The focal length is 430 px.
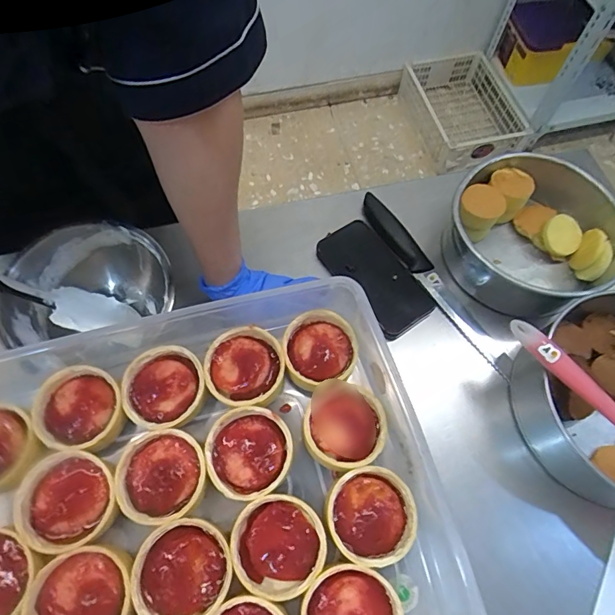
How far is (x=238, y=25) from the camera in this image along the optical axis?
0.282m

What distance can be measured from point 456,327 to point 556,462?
16.6 centimetres

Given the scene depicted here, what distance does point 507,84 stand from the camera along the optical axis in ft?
5.041

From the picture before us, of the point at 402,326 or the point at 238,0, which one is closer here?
the point at 238,0

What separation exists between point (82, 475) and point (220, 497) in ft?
0.351

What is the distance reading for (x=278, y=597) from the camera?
0.301 m

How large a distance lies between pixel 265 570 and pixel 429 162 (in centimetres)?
150.4

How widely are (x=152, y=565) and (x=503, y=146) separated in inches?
65.80

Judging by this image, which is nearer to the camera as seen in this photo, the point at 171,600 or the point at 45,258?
the point at 171,600

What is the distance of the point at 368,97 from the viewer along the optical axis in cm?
164.2

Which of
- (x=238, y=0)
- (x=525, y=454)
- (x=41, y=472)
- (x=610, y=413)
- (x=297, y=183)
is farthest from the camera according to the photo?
(x=297, y=183)

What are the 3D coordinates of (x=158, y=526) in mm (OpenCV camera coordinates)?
(-108, 159, 314)

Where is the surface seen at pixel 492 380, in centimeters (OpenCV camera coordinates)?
(20.7, 8.1, 48.4)

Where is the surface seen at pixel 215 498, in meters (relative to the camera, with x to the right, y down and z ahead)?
(-0.074, 0.152, 0.345)

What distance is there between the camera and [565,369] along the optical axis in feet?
1.282

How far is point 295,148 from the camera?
1.588 meters

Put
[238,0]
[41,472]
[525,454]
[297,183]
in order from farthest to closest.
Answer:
1. [297,183]
2. [525,454]
3. [41,472]
4. [238,0]

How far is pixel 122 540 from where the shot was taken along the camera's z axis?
335 mm

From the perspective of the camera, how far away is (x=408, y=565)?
0.335 m

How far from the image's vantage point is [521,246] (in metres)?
0.537

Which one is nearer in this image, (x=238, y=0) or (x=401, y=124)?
(x=238, y=0)

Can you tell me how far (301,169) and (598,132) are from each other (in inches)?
50.69

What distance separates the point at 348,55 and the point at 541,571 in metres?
1.512
